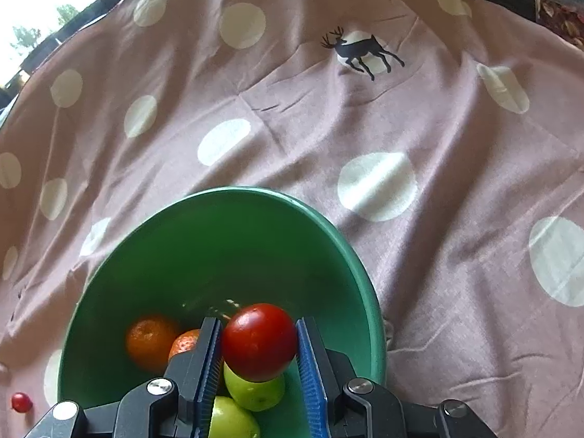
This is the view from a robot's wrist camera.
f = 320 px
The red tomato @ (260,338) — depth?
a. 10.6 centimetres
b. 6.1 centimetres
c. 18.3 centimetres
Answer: a
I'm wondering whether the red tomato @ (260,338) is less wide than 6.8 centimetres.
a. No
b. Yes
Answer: b
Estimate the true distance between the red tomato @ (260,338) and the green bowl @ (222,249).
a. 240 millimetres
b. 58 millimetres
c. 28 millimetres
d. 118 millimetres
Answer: d
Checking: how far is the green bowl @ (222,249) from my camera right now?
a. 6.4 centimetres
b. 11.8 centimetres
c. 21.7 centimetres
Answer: c
